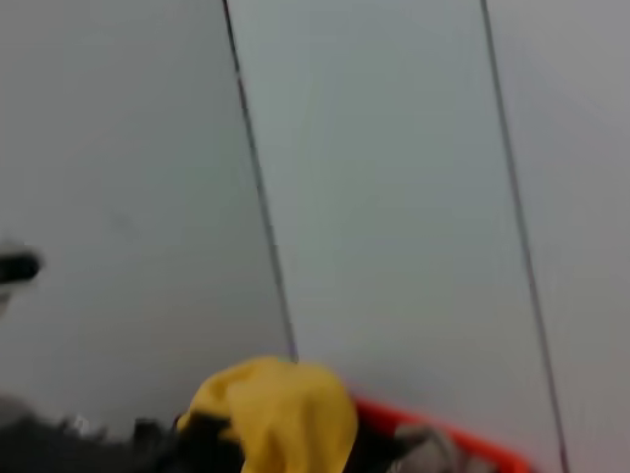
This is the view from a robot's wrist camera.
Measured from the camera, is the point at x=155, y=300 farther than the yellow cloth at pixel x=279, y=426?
Yep
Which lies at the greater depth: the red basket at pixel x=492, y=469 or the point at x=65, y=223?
The point at x=65, y=223
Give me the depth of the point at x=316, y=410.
52 cm
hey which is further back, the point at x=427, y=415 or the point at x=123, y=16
The point at x=123, y=16
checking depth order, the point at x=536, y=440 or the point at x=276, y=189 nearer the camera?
The point at x=536, y=440
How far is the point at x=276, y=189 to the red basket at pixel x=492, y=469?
36 cm
